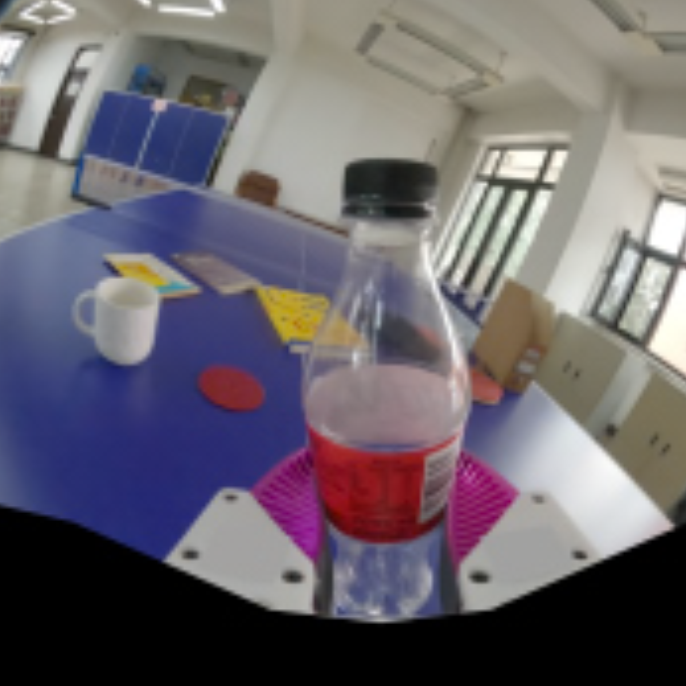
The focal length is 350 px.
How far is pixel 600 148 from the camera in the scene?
87.58 inches

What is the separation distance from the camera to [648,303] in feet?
9.390

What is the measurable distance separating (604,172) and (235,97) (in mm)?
6075

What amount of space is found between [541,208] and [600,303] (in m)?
1.545

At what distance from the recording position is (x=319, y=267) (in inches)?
48.59

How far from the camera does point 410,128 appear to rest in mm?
5505

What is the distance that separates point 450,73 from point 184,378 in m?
6.077

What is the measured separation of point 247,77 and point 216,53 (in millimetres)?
1096

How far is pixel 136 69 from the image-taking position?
15.619 ft

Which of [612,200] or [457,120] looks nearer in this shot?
[612,200]

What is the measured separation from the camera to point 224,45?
437.0 centimetres

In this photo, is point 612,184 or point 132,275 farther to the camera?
point 612,184

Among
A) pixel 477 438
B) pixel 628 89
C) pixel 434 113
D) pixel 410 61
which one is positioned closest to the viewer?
pixel 477 438

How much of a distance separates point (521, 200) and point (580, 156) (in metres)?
1.689

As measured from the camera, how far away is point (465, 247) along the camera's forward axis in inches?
209.16

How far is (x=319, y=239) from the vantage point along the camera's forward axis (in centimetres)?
183.2

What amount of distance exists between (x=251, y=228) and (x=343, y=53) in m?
5.699

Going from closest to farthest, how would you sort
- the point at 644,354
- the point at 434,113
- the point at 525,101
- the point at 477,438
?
the point at 477,438, the point at 644,354, the point at 525,101, the point at 434,113

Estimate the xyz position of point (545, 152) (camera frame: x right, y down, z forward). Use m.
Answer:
(2.830, -2.668, 3.752)

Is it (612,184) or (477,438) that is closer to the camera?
(477,438)

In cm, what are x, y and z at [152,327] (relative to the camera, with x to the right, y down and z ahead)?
(-24.0, -1.4, 38.8)

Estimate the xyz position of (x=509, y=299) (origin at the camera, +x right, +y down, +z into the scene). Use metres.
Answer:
(0.484, -0.121, 0.925)

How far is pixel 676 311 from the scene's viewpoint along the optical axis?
2.467 metres
